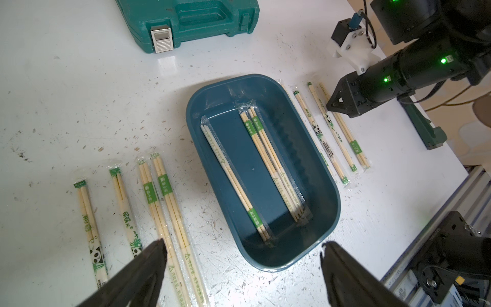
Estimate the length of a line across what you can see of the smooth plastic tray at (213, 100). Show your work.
Real span ≈ 24.3 cm
Edges: (227, 80), (303, 255)
Apparent span = √((303 - 227)² + (255 - 80)²) = 191 px
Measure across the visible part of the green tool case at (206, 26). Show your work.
Real span ≈ 23.4 cm
Edges: (128, 26), (254, 26)
Apparent span = 254 - 128 = 126 px
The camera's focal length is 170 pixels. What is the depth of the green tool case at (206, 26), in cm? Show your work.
Distance = focal length × real span / apparent span = 170 × 23.4 / 126 = 31.6 cm
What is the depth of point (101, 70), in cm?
27.5
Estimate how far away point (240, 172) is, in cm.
28.4
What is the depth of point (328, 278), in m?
0.091
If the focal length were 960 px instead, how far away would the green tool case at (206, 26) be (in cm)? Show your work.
Distance = focal length × real span / apparent span = 960 × 23.4 / 126 = 178.3 cm
